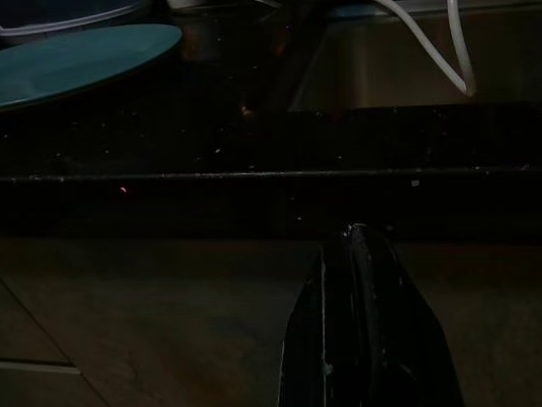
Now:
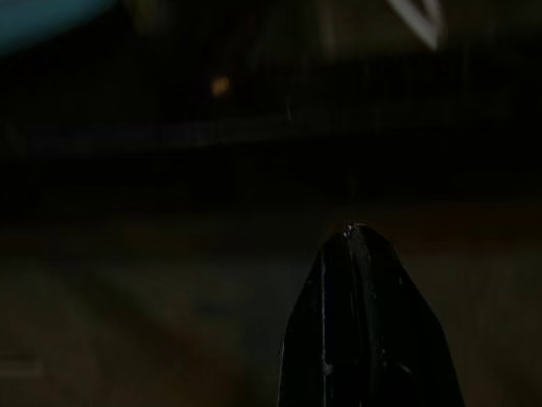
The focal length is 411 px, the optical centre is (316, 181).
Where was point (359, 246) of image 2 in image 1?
on the gripper
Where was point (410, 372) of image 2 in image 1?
on the gripper
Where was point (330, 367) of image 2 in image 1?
on the gripper
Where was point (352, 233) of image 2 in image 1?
on the gripper
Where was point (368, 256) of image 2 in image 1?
on the gripper
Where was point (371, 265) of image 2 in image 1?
on the gripper
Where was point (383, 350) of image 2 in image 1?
on the gripper
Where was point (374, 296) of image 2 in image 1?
on the gripper
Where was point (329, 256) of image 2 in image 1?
on the gripper
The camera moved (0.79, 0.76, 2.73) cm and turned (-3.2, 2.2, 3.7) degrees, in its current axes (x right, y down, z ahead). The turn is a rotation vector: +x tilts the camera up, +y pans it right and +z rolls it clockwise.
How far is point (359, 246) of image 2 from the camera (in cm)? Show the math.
In image 1: it moves with the camera, so can't triangulate
Depth by eye ≈ 9.4 cm
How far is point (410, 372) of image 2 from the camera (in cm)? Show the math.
In image 1: it moves with the camera, so can't triangulate
Depth by eye ≈ 6.6 cm
